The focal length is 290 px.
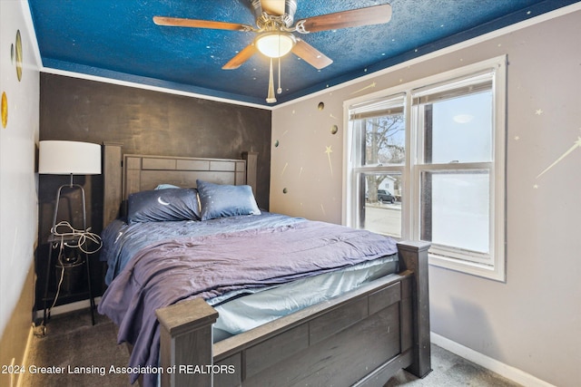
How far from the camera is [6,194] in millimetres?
1293

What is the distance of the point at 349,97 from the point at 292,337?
2435 millimetres

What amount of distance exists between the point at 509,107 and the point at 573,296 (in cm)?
118

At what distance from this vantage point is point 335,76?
9.95 ft

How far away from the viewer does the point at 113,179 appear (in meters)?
2.82

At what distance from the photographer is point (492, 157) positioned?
6.56 feet

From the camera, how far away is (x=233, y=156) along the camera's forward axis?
147 inches

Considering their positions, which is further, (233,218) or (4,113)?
(233,218)

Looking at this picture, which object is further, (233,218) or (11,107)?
(233,218)

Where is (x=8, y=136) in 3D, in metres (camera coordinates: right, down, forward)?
(-1.30, -0.26, 1.32)

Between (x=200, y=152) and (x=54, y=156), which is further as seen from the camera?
(x=200, y=152)

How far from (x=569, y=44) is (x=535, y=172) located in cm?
74

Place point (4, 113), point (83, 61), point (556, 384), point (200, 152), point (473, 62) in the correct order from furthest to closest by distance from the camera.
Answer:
1. point (200, 152)
2. point (83, 61)
3. point (473, 62)
4. point (556, 384)
5. point (4, 113)

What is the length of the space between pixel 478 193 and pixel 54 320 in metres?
3.62

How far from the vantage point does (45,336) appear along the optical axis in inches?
87.3

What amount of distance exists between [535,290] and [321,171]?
2.08m

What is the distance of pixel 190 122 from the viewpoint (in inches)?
132

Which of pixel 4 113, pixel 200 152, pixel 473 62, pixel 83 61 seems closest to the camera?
pixel 4 113

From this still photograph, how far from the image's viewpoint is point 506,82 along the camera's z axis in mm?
1883

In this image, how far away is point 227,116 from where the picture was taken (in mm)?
3629

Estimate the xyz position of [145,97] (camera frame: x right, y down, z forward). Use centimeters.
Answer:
(-155, -103, 307)

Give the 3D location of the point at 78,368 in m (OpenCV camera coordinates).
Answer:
(-1.38, 1.14, 1.86)

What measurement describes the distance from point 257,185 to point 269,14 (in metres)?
2.53
